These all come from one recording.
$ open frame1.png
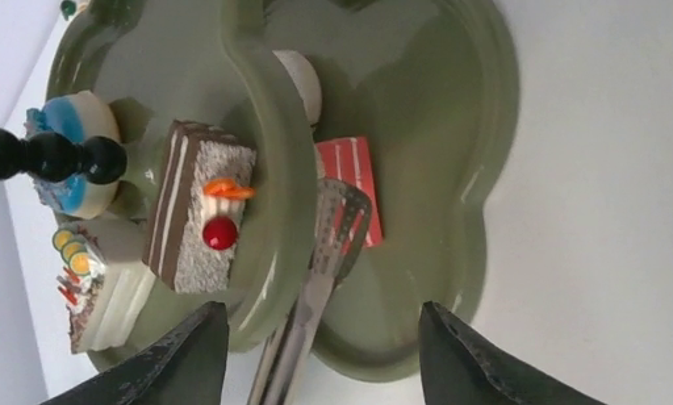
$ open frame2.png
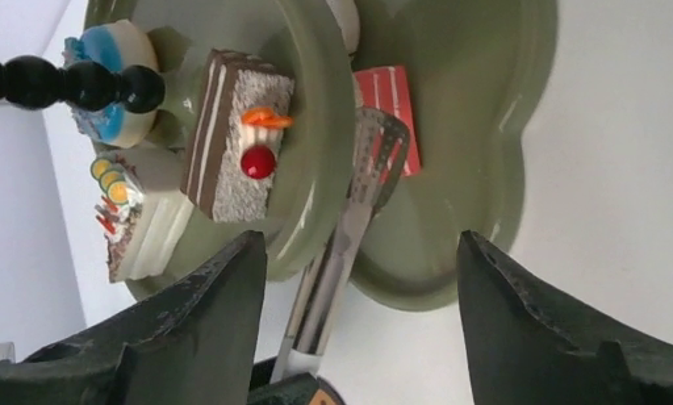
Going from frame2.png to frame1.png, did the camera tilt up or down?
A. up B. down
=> A
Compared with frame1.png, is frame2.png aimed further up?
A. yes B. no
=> B
